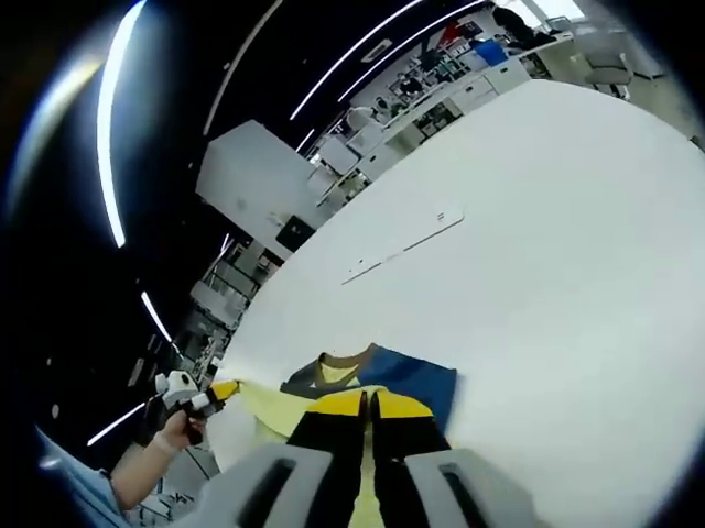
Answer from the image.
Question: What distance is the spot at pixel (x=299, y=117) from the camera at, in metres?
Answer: 4.530 m.

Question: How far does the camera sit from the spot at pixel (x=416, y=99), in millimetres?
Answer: 3853 mm.

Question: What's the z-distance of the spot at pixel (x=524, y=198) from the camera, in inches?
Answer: 9.2 in.

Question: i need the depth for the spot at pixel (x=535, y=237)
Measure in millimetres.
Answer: 194 mm.

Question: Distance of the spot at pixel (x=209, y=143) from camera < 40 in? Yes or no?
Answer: No.

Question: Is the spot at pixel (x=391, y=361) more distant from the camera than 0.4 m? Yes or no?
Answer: No.

